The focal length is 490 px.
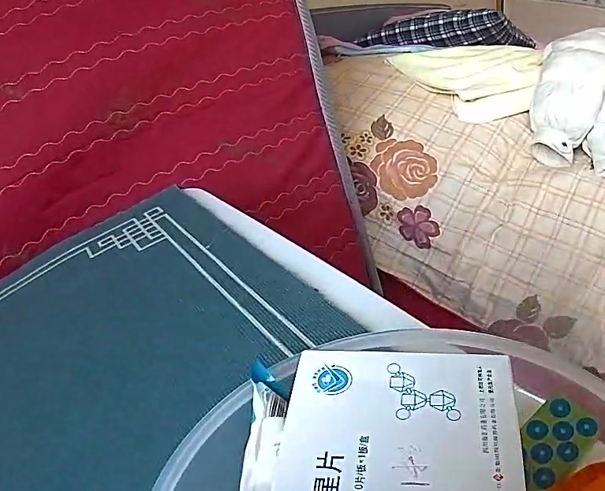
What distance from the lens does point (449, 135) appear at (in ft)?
2.943

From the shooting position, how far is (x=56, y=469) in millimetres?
227

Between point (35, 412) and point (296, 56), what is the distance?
2.028 feet

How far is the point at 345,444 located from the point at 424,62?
3.306 ft

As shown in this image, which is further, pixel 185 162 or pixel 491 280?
pixel 491 280

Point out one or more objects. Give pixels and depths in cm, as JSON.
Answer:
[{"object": "worktop", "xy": [2, 393], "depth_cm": 28.8}]

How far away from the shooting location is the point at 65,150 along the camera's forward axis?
1.797 feet

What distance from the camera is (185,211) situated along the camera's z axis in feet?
1.516

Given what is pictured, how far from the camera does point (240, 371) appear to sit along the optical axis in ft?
0.884

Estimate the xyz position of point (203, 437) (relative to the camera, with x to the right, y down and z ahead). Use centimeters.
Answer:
(-4.4, 7.8, 19.2)

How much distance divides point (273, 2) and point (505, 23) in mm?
618

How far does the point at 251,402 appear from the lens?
0.206 meters

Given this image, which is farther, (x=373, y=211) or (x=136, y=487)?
(x=373, y=211)

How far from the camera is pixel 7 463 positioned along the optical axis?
235 millimetres

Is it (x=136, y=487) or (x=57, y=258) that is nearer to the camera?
(x=136, y=487)

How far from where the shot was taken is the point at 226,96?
0.666 metres

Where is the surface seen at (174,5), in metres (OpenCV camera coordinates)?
(-0.186, -0.341, 0.605)

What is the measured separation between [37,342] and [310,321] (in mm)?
212
